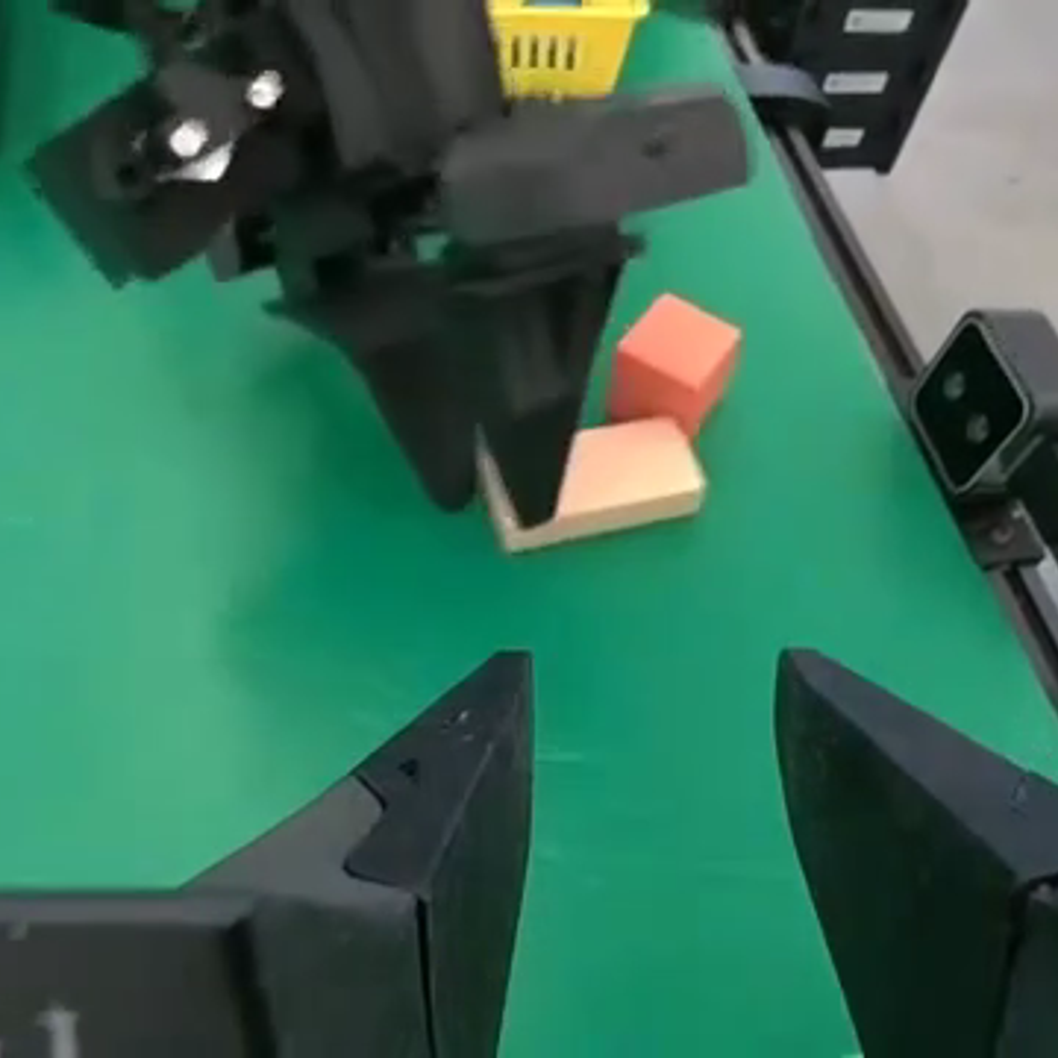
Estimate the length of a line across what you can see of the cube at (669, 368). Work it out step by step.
True span ≈ 3.7 cm
Opposite edges: (645, 418), (699, 310)
Apparent span = √((699 − 645)² + (418 − 310)²) = 121 px
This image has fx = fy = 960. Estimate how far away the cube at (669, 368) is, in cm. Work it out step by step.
Distance from the camera = focal length × true span ÷ apparent span = 960 × 3.7 ÷ 121 = 29.4 cm
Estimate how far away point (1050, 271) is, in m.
1.730
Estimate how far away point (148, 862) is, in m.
0.219
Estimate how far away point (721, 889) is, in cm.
22.7
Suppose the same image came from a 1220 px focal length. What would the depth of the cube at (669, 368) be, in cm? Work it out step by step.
Distance from the camera = focal length × true span ÷ apparent span = 1220 × 3.7 ÷ 121 = 37.3 cm
